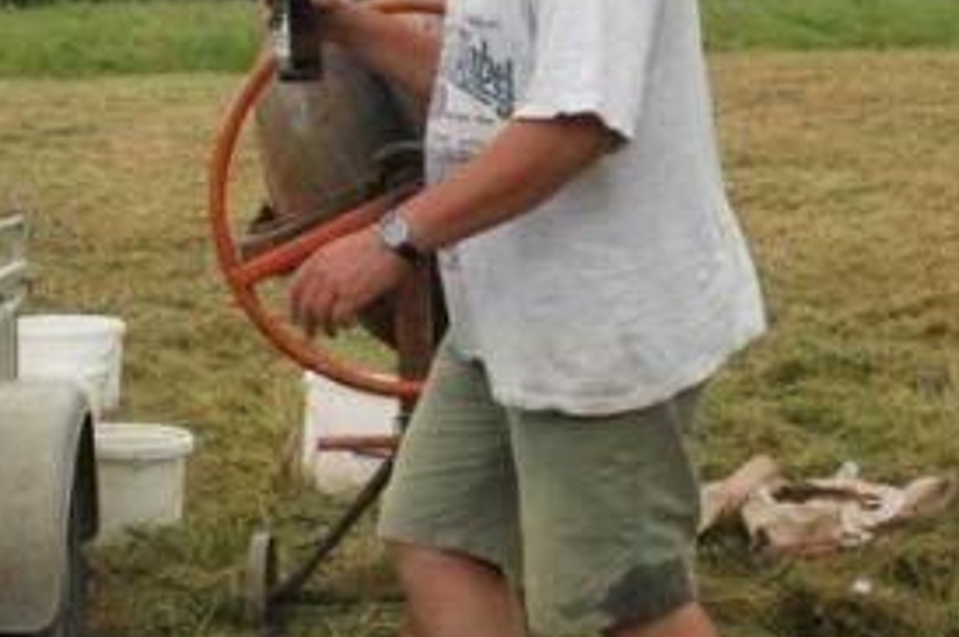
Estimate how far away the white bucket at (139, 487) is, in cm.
541.8
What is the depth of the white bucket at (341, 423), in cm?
582.8
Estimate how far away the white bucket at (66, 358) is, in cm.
623.8
